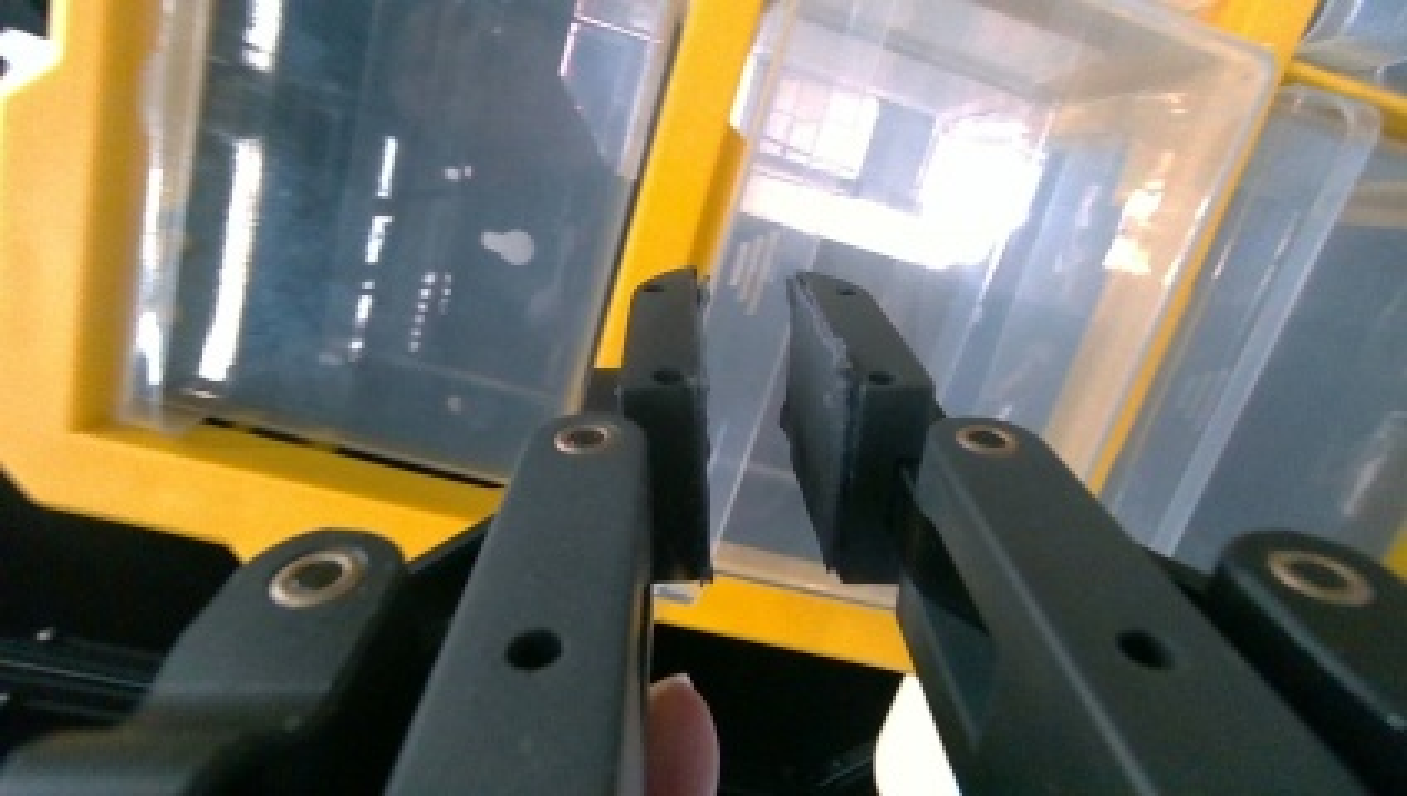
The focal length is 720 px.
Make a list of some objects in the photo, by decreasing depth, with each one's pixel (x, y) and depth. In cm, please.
- clear plastic bin: [1282, 399]; 15.1 cm
- clear plastic bin: [393, 230]; 13.3 cm
- yellow plastic frame: [71, 140]; 11.1 cm

